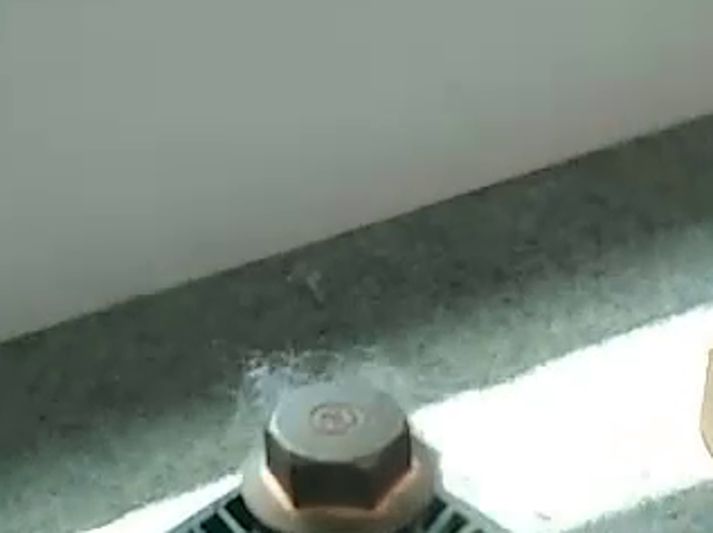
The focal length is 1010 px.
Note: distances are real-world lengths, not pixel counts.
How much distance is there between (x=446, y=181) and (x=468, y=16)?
0.09m

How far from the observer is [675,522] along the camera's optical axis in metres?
0.38

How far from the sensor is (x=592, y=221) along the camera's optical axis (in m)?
0.53

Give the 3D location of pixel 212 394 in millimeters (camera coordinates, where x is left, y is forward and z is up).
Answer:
(67, 470, -60)

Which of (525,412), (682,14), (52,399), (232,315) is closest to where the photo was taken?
(525,412)

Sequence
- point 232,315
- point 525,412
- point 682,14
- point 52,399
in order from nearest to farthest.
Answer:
point 525,412, point 52,399, point 232,315, point 682,14

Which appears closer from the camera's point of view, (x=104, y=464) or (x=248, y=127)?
(x=104, y=464)

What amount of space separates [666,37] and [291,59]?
0.696 feet

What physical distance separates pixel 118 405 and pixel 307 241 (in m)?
0.14

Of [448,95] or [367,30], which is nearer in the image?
[367,30]

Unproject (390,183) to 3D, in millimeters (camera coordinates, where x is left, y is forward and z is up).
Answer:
(-18, 548, 45)

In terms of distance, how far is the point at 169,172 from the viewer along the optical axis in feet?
1.64

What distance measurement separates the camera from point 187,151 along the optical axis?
497 millimetres

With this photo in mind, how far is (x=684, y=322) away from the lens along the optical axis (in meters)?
0.47

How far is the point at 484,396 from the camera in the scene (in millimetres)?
445

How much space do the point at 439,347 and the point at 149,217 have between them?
16.0cm

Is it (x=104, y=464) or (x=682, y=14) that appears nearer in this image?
(x=104, y=464)

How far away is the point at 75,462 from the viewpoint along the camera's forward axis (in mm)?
447

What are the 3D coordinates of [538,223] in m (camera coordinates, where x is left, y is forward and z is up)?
(-0.097, 0.540, 0.023)

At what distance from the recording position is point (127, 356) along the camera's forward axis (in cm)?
49.9

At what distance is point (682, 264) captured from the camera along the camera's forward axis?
498 mm

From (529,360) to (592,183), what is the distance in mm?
143

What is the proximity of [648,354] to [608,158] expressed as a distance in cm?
16.0
